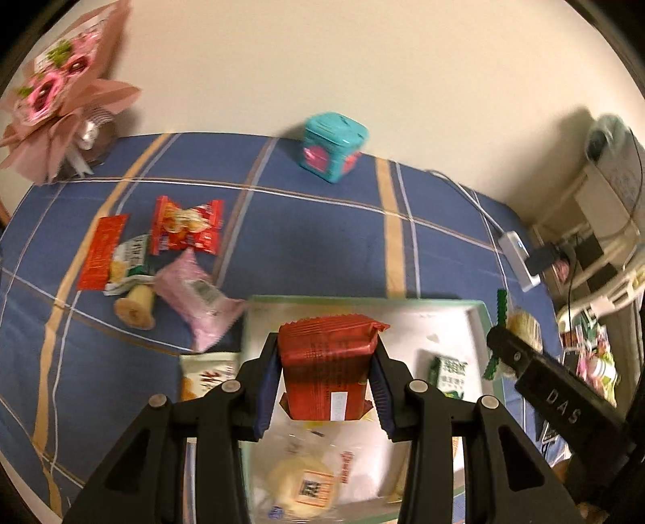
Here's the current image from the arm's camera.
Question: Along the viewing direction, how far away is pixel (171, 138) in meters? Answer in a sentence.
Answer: Pixel (171, 138) sits about 0.360 meters away.

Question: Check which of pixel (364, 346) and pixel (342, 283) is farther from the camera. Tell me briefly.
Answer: Looks like pixel (342, 283).

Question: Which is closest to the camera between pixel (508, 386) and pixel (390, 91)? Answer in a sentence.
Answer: It's pixel (508, 386).

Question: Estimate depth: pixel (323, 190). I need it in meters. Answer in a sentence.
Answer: It's about 0.348 meters away.

